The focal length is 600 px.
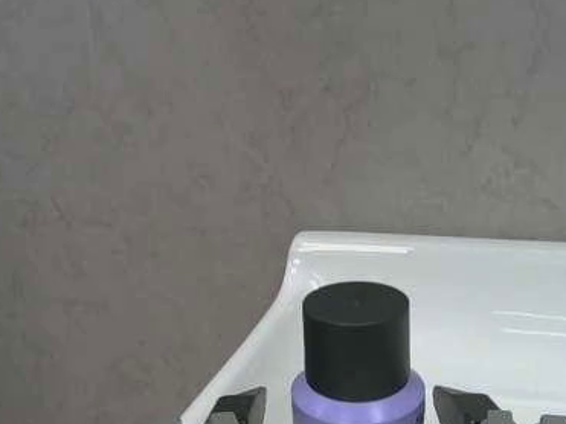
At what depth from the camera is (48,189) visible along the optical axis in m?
0.487

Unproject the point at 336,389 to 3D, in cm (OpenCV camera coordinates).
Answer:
(1.6, 5.3, 17.3)

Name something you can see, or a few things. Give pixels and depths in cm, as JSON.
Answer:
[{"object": "black cap", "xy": [357, 340], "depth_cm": 16.9}]

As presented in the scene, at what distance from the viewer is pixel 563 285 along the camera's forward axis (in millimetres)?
347

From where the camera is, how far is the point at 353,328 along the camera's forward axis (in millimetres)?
169

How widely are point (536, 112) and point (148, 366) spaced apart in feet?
1.184

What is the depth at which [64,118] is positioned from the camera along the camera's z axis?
464 millimetres

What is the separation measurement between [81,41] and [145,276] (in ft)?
0.586

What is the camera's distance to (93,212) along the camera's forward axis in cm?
47.9

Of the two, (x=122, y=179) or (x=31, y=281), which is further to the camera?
(x=31, y=281)

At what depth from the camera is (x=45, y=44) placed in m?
0.452

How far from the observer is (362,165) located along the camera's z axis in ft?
1.316

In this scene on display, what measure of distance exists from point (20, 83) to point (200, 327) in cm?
22.8

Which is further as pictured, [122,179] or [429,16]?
[122,179]

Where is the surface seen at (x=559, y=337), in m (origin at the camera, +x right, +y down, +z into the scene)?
(0.161, 0.073, 0.333)

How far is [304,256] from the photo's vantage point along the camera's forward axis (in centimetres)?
39.5

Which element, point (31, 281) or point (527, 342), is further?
point (31, 281)

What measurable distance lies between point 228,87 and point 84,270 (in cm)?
20.0
